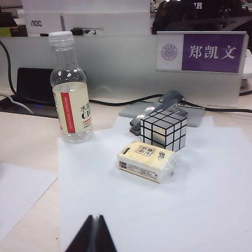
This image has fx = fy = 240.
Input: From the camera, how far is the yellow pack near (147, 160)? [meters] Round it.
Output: 0.36 m.
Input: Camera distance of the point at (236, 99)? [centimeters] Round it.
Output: 57 cm.
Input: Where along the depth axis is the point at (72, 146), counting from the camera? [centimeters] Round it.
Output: 46 cm.
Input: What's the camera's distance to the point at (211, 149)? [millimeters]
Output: 429 mm.
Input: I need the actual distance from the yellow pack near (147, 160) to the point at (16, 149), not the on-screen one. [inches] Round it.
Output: 10 in.
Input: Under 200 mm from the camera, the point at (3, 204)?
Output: No.
